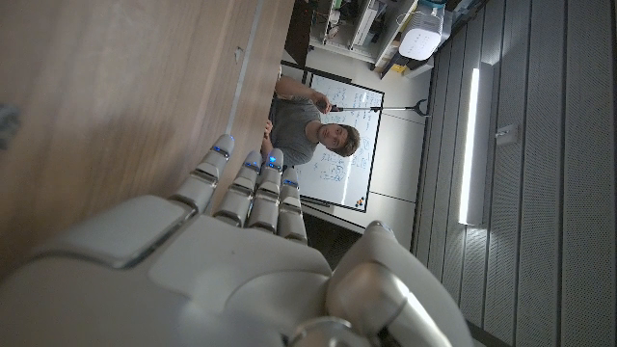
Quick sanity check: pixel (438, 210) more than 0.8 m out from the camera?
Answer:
yep
